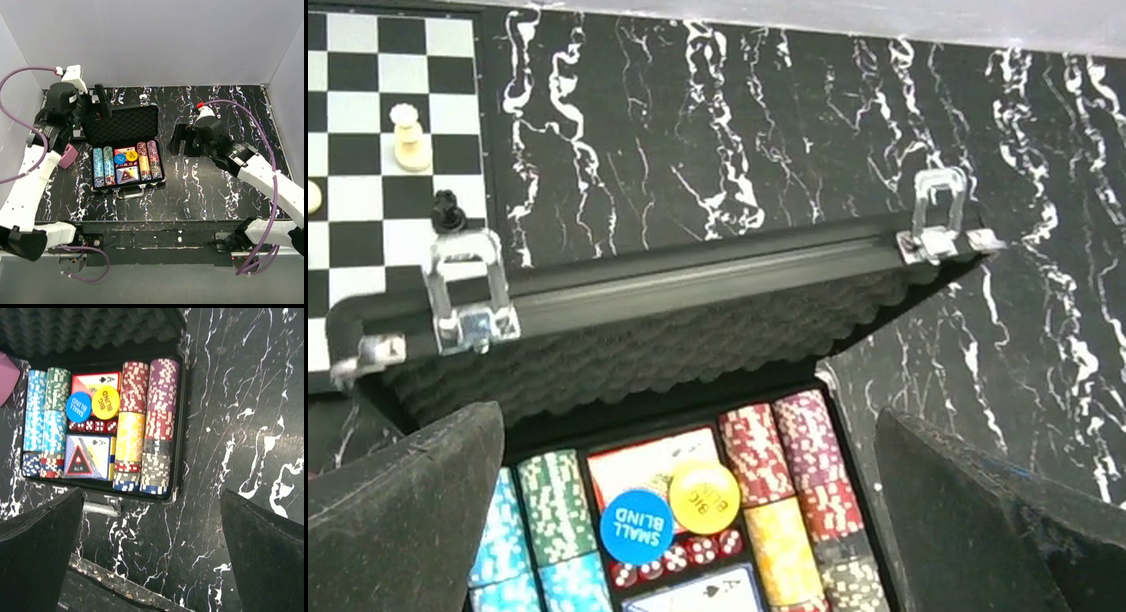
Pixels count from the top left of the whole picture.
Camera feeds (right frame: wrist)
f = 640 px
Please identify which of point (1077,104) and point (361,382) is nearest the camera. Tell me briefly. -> Point (361,382), by the look of it.
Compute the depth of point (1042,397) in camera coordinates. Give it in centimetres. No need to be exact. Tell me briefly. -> Looks like 59 centimetres.
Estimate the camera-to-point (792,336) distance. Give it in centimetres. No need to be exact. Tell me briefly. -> Depth: 41 centimetres.
